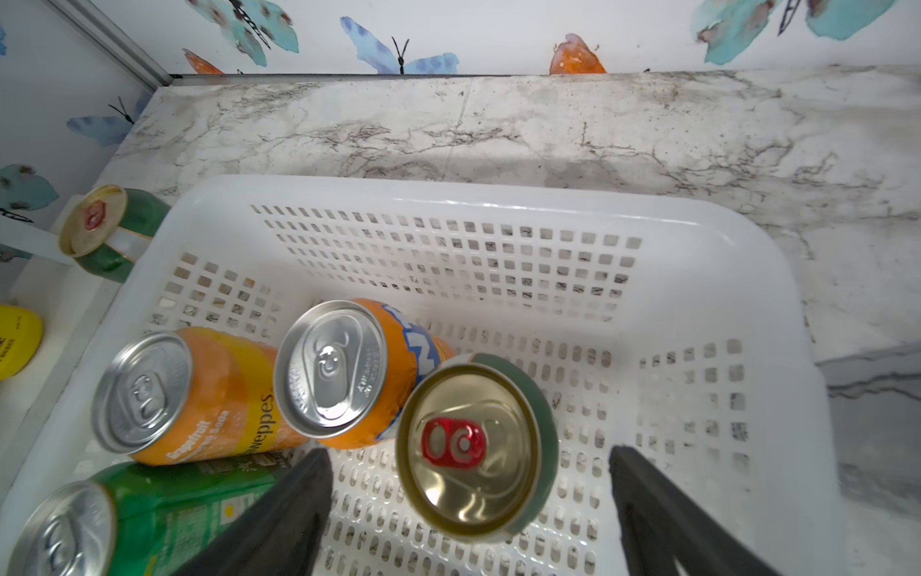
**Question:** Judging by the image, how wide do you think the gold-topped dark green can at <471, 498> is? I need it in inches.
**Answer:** I'd put it at 2.4 in.

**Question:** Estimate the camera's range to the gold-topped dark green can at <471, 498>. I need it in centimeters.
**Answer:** I'd estimate 11.1 cm.

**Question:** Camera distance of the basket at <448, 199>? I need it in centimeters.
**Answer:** 17.2 cm.

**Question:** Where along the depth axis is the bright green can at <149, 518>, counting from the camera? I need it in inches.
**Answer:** 5.6 in or so.

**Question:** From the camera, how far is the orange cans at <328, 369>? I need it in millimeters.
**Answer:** Depth: 136 mm.

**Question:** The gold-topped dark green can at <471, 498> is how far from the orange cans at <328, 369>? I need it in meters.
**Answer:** Roughly 0.074 m in a straight line.

